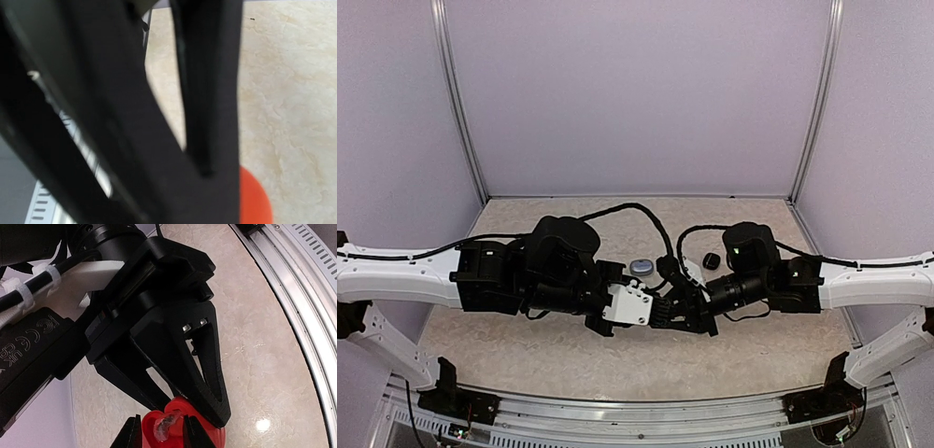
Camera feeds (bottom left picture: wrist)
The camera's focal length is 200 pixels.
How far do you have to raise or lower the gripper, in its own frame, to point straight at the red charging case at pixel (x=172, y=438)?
down: 13 millimetres
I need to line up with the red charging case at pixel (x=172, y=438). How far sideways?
right: 6 millimetres
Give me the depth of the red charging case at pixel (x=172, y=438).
99 millimetres
